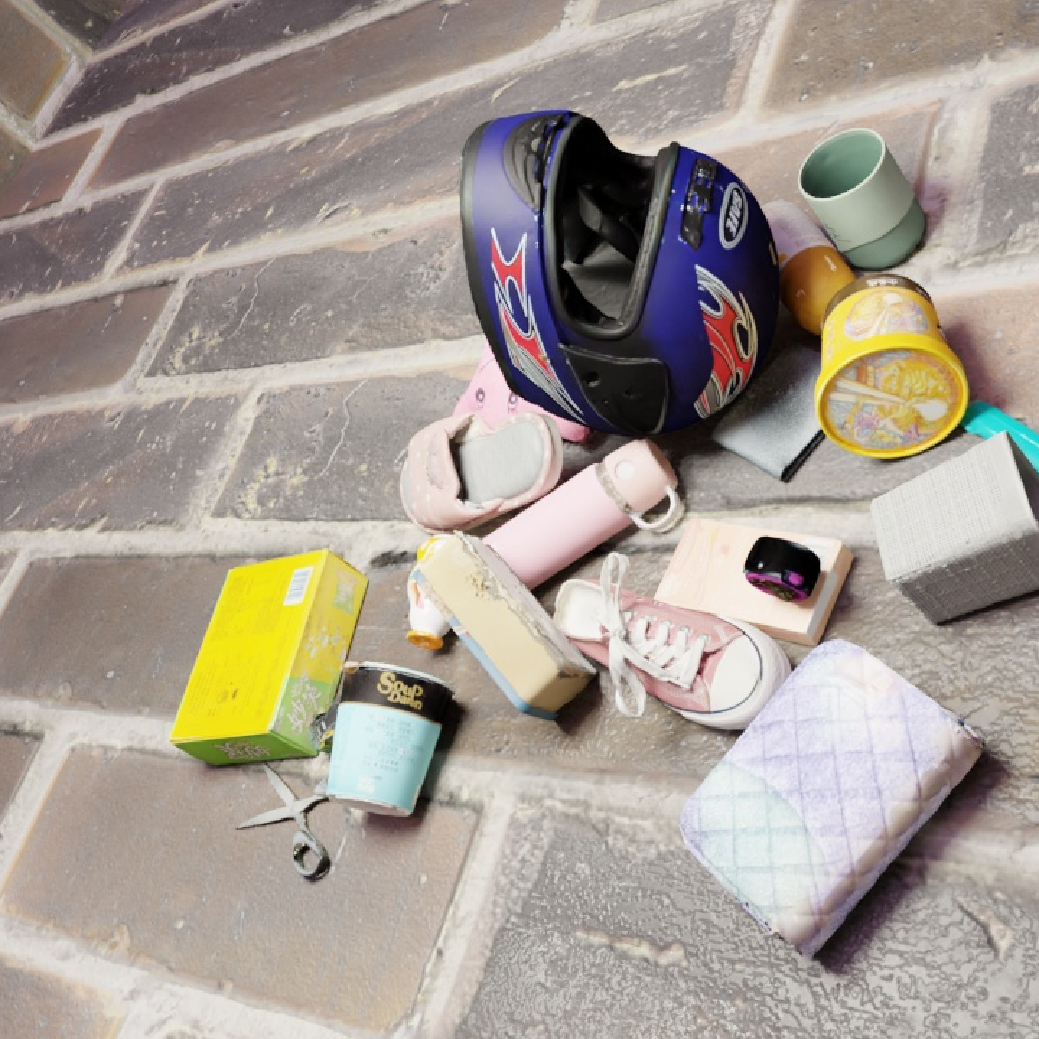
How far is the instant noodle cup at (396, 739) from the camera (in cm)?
119.5
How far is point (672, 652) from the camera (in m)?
1.018
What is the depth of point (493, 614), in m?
1.116
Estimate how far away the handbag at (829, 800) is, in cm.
92.6
